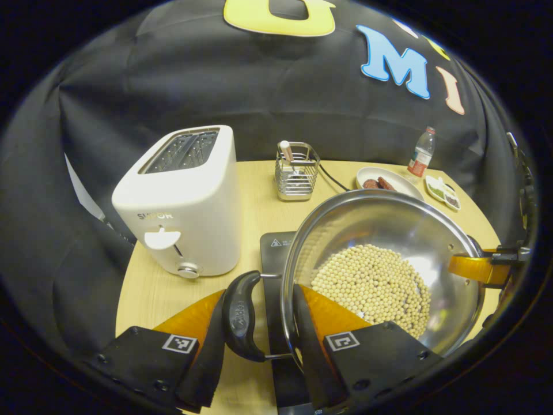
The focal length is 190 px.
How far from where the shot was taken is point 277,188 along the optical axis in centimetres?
41.3

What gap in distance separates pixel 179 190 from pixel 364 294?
24.1 centimetres

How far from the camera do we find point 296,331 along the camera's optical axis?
91 millimetres

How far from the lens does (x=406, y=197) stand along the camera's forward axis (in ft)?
0.705

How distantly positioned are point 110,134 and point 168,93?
0.706ft

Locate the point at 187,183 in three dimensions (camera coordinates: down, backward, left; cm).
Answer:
(-2.6, -16.0, 8.4)

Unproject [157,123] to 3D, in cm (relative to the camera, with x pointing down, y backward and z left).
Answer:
(-25.1, -35.6, 30.0)

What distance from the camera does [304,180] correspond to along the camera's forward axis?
395mm

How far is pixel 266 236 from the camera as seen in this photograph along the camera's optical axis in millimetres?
273

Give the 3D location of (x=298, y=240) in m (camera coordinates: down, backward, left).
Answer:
(0.033, -0.159, -0.020)

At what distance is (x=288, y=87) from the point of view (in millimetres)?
379

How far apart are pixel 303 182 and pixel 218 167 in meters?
0.242

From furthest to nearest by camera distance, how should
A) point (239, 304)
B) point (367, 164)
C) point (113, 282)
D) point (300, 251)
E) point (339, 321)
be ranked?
1. point (367, 164)
2. point (113, 282)
3. point (300, 251)
4. point (239, 304)
5. point (339, 321)

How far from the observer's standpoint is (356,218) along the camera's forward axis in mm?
226

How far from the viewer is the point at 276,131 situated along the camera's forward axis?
47.4cm

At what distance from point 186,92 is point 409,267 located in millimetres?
594

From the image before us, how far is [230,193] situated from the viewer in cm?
22.9

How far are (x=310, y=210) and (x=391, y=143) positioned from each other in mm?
502

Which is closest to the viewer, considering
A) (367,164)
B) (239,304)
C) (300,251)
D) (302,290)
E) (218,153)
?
(239,304)

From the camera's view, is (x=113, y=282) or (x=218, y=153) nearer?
(x=218, y=153)

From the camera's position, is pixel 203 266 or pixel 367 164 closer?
pixel 203 266

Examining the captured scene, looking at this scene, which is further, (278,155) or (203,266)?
(278,155)

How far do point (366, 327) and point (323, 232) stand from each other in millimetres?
143
